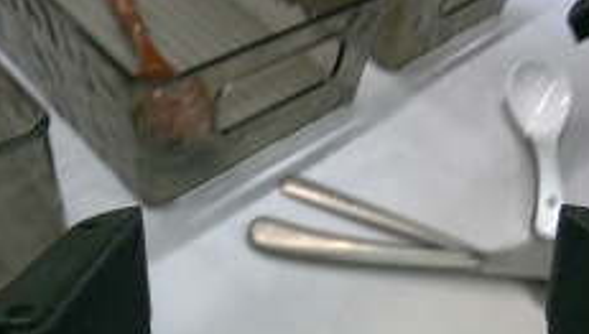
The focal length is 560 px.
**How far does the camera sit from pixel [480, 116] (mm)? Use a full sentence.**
In camera coordinates, pixel [480, 116] has a depth of 353 millimeters.

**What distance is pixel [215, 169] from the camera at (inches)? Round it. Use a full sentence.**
The distance from the camera to pixel [215, 169] is 11 inches.

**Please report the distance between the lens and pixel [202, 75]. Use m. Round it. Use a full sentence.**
Pixel [202, 75] is at a depth of 0.22 meters.

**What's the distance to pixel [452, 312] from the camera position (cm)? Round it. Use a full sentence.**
Measured from the camera, pixel [452, 312] is 25 centimeters away.

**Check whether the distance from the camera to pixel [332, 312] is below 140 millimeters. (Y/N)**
N

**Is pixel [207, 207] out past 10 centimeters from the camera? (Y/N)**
Y

